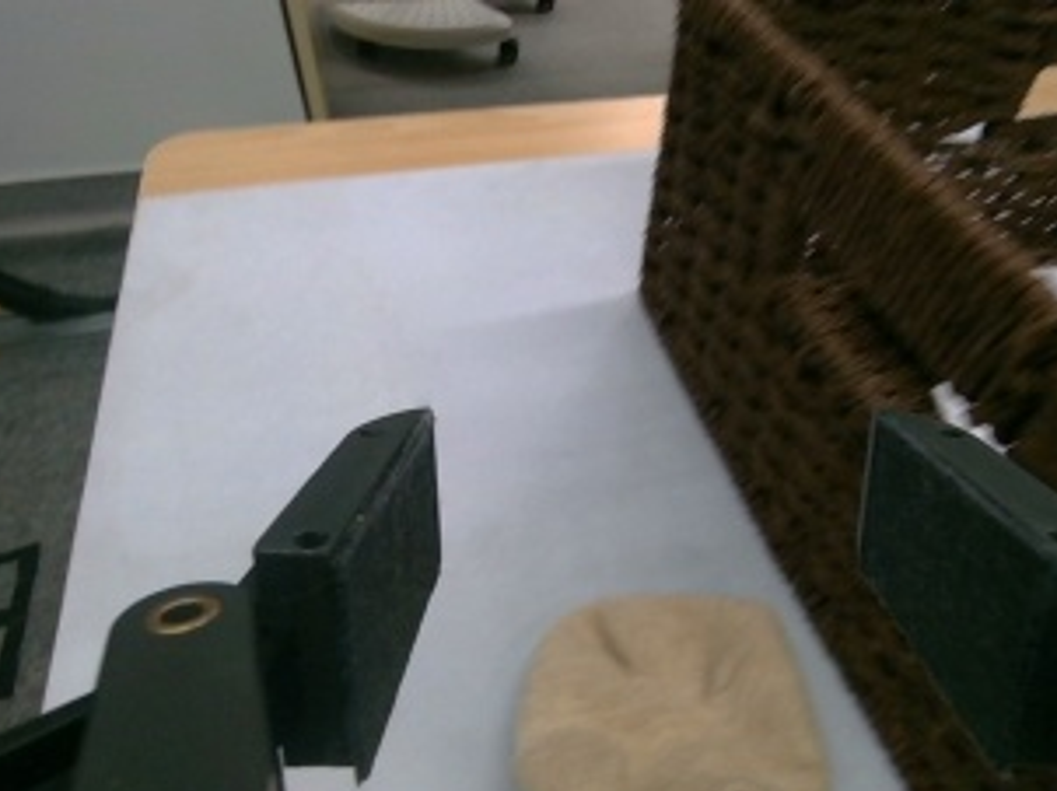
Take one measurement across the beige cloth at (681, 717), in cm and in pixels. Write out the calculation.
True span: about 7.1 cm
Edge pixels: (523, 717), (810, 717)
Span in the image = 810 - 523 = 287 px
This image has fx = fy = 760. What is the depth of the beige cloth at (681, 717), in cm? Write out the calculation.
Distance from the camera = focal length * true span / span in the image = 760 * 7.1 / 287 = 18.8 cm
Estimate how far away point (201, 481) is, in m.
0.245
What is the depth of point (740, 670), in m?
0.196
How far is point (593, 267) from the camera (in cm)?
32.8
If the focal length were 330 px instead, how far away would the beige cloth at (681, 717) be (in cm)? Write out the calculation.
Distance from the camera = focal length * true span / span in the image = 330 * 7.1 / 287 = 8.2 cm
